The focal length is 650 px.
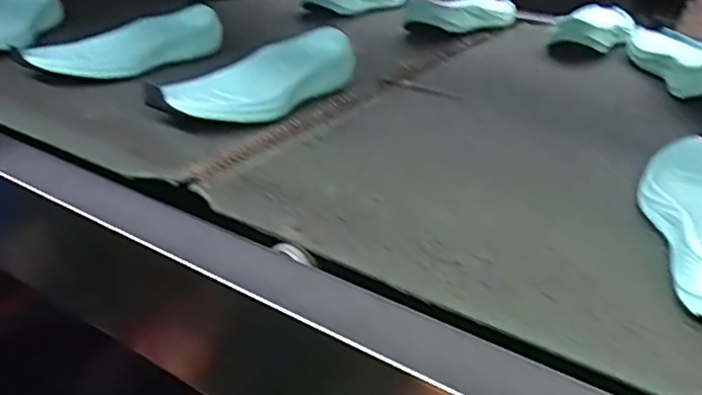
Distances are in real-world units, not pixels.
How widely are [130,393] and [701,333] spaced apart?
72.3 centimetres

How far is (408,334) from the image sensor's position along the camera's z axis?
323 millimetres

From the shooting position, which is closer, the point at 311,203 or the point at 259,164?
the point at 311,203

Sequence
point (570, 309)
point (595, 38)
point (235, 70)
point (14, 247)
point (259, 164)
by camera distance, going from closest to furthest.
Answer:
1. point (570, 309)
2. point (259, 164)
3. point (235, 70)
4. point (595, 38)
5. point (14, 247)

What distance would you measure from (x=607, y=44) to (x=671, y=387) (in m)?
0.589

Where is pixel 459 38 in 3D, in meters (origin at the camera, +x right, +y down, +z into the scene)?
(0.141, -0.207, 0.848)

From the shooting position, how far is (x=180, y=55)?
2.306ft

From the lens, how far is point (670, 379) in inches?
11.84

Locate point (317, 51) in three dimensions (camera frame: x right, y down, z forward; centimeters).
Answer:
(-3.2, -13.9, 61.7)

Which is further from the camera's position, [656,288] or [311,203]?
[311,203]

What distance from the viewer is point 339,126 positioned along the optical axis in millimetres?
565

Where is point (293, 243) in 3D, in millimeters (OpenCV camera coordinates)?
(-35, 28, 399)

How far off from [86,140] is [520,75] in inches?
18.11

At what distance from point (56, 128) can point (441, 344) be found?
1.433 ft

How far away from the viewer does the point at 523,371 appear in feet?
0.955

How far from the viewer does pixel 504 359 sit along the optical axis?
0.299 metres

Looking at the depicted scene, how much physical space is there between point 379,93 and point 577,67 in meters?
0.269

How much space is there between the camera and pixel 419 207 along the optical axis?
44.5 cm

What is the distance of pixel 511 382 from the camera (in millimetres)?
281

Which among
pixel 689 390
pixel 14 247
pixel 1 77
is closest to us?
pixel 689 390

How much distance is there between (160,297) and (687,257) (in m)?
0.520

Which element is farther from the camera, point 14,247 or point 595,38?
point 14,247

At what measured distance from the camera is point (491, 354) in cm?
30.1
